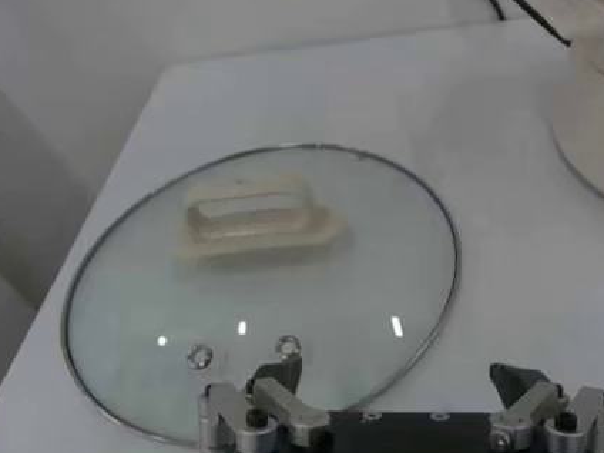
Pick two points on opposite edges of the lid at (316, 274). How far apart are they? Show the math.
Physical span ≈ 28.0 cm
Endpoints: (64, 335), (458, 240)
Span in the image = √((458 - 64)² + (335 - 240)²) = 405 px
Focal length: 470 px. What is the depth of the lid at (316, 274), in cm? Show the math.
Distance = focal length × physical span / span in the image = 470 × 28.0 / 405 = 32.5 cm
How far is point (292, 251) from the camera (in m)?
0.347
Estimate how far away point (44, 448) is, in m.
0.266
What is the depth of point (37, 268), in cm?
83.3
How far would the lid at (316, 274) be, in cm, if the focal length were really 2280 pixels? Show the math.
Distance = focal length × physical span / span in the image = 2280 × 28.0 / 405 = 157.6 cm
